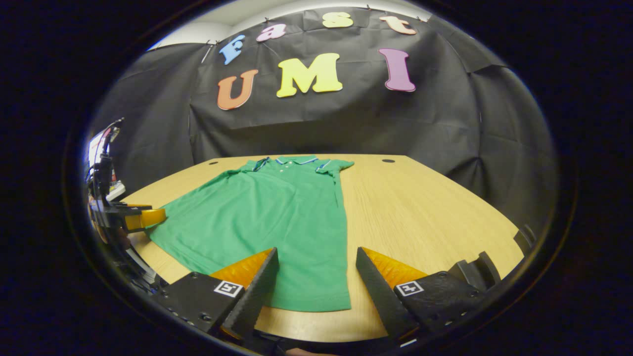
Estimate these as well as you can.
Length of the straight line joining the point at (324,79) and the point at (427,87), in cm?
53.6cm.
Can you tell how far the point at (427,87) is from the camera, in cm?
50.5cm.
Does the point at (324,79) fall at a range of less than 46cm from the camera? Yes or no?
No.
